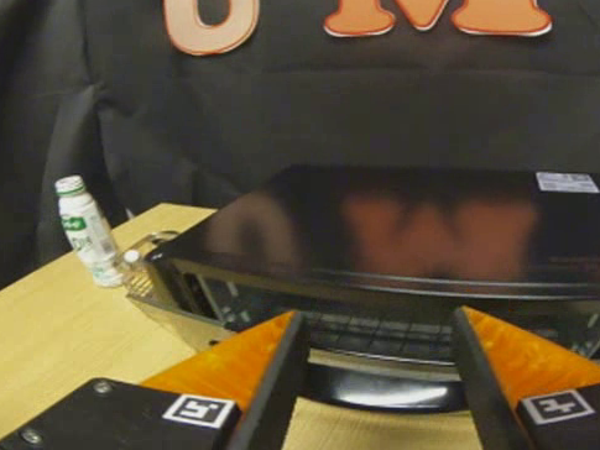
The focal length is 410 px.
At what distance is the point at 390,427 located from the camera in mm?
289

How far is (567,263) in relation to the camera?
0.629 ft

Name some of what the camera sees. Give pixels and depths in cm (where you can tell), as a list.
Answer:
- black toaster oven [431,224]: 26.2 cm
- wire rack [370,334]
- green label [79,224]: 51.2 cm
- wooden table [50,338]

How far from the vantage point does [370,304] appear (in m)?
0.204

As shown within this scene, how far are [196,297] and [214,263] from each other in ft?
0.181

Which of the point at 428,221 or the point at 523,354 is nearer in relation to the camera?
the point at 523,354

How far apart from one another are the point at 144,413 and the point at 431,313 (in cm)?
15.2

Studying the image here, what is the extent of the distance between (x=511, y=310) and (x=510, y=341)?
2.96 inches

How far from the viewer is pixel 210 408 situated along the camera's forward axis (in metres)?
0.085

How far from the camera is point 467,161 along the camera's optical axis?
577 millimetres

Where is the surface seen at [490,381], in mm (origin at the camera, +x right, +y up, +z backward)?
(48, -50, -93)

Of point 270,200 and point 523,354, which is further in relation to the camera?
point 270,200

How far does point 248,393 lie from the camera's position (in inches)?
3.98

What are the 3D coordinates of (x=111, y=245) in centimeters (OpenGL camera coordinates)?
(-28.4, -4.2, -56.5)

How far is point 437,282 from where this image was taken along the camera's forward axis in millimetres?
197

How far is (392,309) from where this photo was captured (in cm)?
20.0

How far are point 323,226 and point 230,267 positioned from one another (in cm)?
7.6
